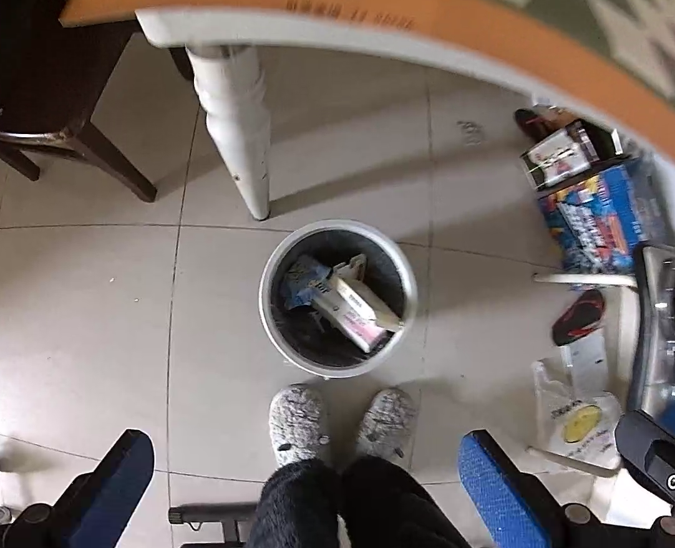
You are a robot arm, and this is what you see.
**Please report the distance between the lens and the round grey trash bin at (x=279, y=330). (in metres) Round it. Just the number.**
0.58

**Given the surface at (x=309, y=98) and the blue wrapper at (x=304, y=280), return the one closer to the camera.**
blue wrapper at (x=304, y=280)

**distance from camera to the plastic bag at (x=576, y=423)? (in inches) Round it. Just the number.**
31

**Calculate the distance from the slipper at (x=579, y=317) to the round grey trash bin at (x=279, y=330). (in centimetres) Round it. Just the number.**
84

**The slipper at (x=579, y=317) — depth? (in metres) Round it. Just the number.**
0.91

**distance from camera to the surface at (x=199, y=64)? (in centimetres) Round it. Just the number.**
27

